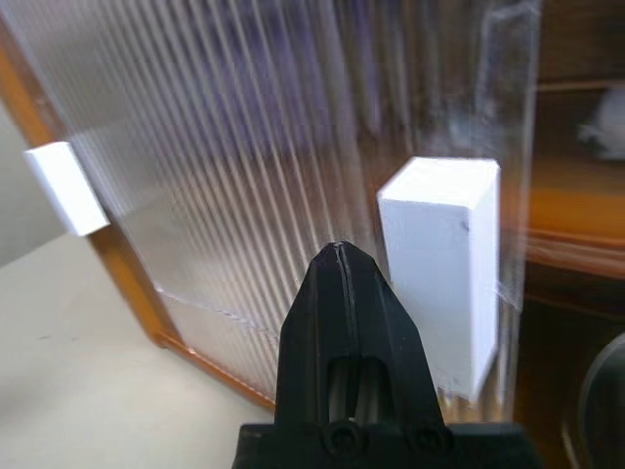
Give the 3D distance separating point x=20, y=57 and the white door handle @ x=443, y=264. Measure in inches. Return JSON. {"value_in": 9.6}
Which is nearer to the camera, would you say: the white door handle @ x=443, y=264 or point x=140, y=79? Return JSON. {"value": "white door handle @ x=443, y=264"}
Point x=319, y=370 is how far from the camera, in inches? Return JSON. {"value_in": 2.7}
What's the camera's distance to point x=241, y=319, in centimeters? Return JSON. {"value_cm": 20.6}
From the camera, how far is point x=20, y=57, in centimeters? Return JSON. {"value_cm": 20.6}
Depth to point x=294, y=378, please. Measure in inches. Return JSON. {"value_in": 2.6}
